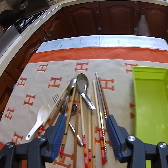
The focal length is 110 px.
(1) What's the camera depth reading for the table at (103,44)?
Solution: Around 0.449 m
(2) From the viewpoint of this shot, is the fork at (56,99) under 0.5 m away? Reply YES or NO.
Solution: YES
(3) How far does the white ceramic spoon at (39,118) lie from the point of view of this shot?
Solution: Around 0.300 m
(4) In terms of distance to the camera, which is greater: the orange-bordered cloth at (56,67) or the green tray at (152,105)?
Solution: The orange-bordered cloth
